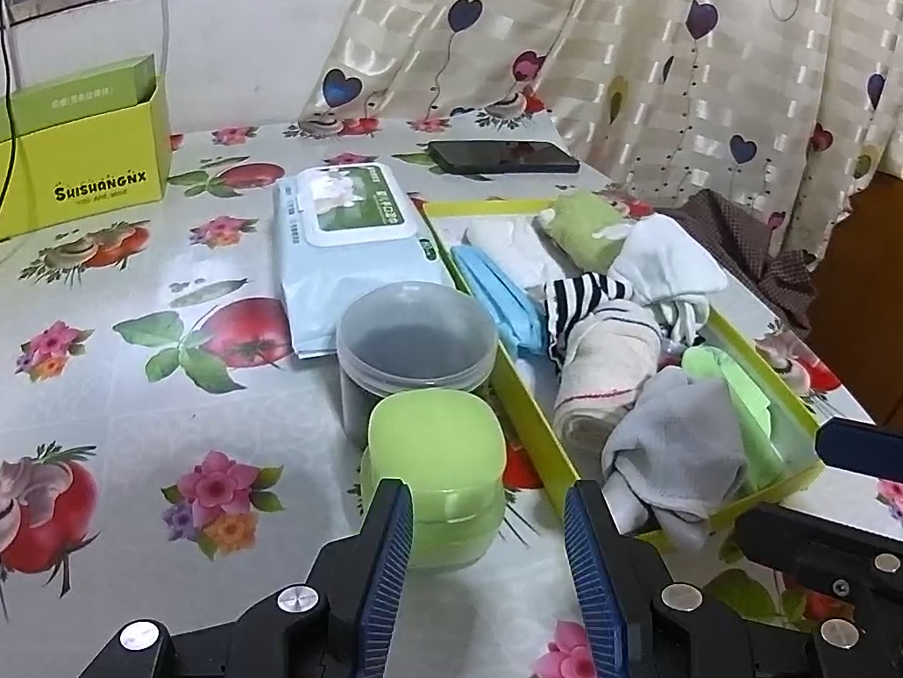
<question>Would rotating the camera to the right push the grey cloth at pixel (673, 460) further from the centre of view?</question>
<answer>no</answer>
<question>If the lens is focused on the phone, should I tell the photographer to turn the focus farther or nearer to sharpen the green lid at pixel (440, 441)?</question>
<answer>nearer</answer>
<question>If the phone and the green lid were slid sideways until both sat on one line of sight from the camera, which would be hidden behind the other, the green lid or the phone?</question>
<answer>the phone</answer>
<question>In pixel coordinates where y counts downward from the top row, which of the green lid or the phone has the smaller y value?</question>
<answer>the phone</answer>
